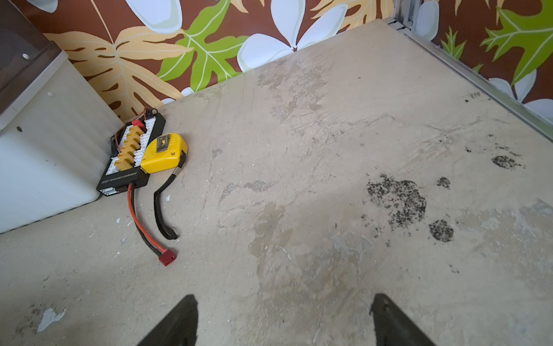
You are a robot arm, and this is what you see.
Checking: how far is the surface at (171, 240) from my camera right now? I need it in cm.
About 26.4 cm.
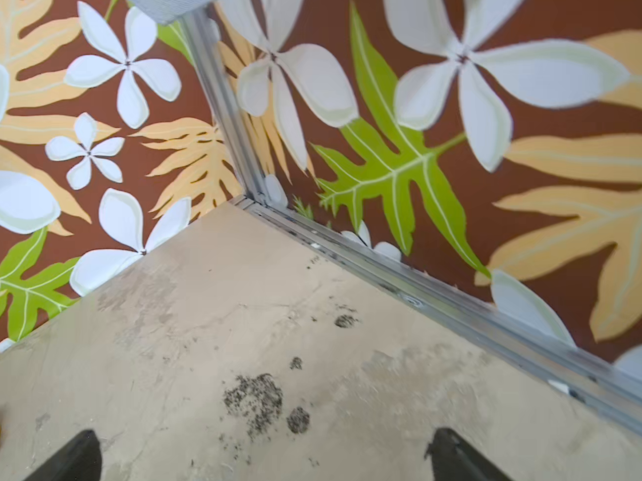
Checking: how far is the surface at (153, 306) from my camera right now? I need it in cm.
About 39.7 cm.
